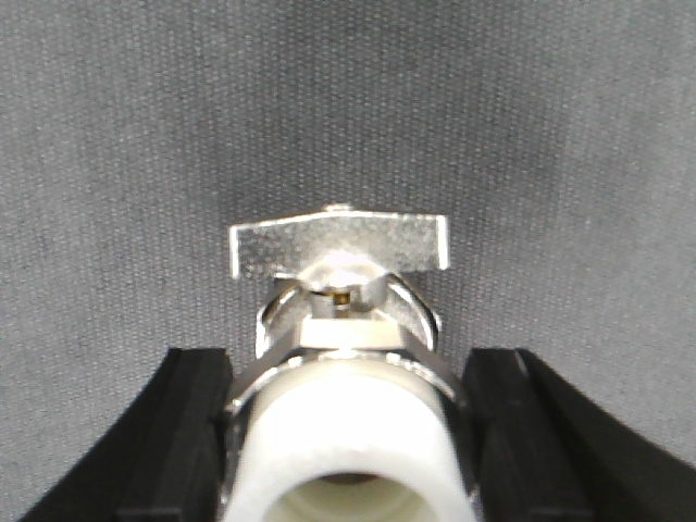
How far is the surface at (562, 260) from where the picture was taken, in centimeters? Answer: Depth: 16.5cm.
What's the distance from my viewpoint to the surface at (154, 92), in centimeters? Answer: Close to 15.2cm.
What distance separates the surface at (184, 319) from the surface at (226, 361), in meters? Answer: Looks like 0.073m.
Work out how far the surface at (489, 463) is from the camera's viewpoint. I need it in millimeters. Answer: It's 87mm away.
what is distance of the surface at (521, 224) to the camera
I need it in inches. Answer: 6.4in or so.
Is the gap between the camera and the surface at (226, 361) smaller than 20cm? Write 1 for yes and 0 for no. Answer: 1
